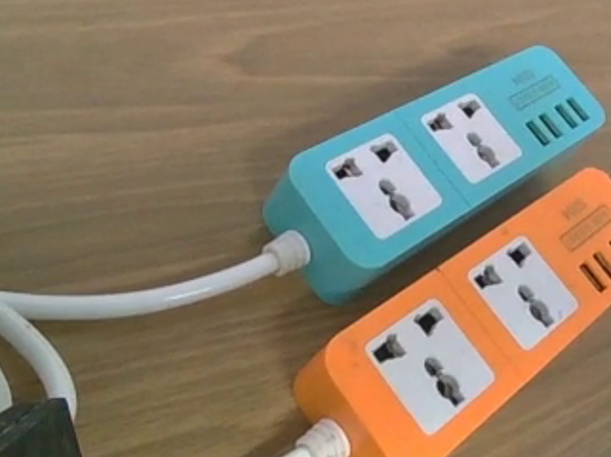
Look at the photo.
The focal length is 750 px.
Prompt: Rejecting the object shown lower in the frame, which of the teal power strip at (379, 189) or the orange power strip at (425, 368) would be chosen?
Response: the teal power strip

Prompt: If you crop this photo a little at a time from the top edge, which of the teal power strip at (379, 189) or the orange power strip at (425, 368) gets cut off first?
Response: the teal power strip

